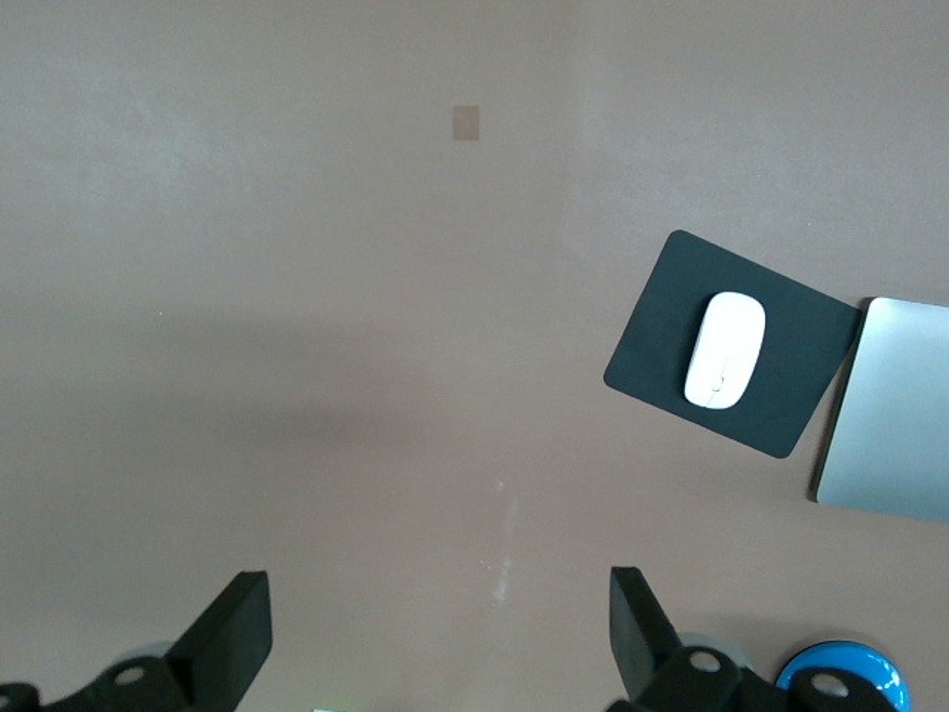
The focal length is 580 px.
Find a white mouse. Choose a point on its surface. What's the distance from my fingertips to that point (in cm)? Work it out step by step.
Where the fingertips would meet: at (443, 579), depth ≈ 16.4 cm
White mouse: at (730, 340), depth ≈ 52.9 cm
Ahead = object depth - fingertip depth = 52.9 - 16.4 = 36.5 cm
Right of the fingertips ≈ 24.2 cm
Down from the fingertips ≈ -8.3 cm
Distance = √(ahead² + right² + down²) = √(36.5² + 24.2² + (-8.3)²) = 44.6 cm
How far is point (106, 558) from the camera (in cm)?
61.6
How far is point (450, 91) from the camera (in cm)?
51.4
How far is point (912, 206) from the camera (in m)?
0.524
